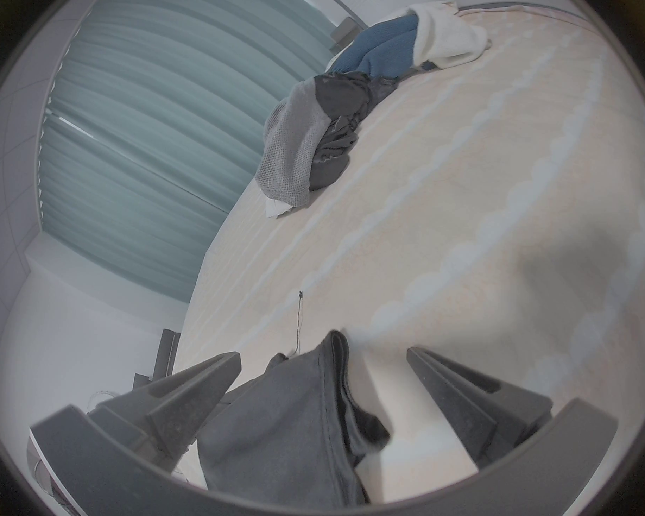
Measured from the camera, the spot at <359, 329> is 12.1 centimeters away.
Along the depth axis, the spot at <368, 268> lies beyond the spot at <430, 254> by 3.3 centimeters.
The extra depth of the spot at <178, 255> over the spot at <373, 246> is 153.4 centimeters.
The distance separating the spot at <314, 103> and the spot at <178, 255> is roughly 214.1 centimeters.
In camera coordinates, the spot at <383, 219> has a depth of 14.8 centimeters.
